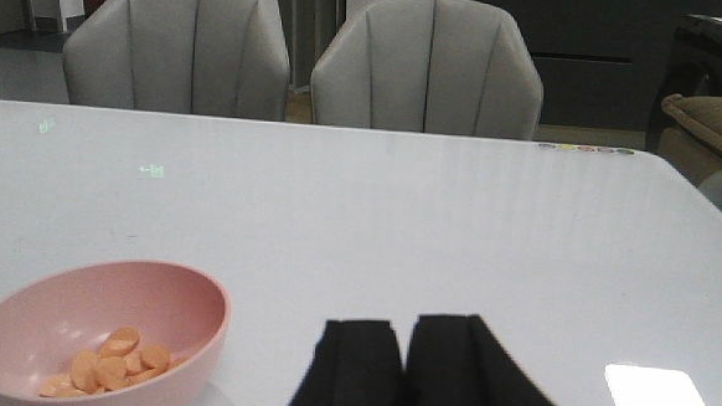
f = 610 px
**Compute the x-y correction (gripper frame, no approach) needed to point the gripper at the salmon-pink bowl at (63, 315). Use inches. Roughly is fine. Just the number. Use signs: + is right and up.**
-8, -5

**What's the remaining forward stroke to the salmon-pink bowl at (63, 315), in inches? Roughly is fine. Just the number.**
9

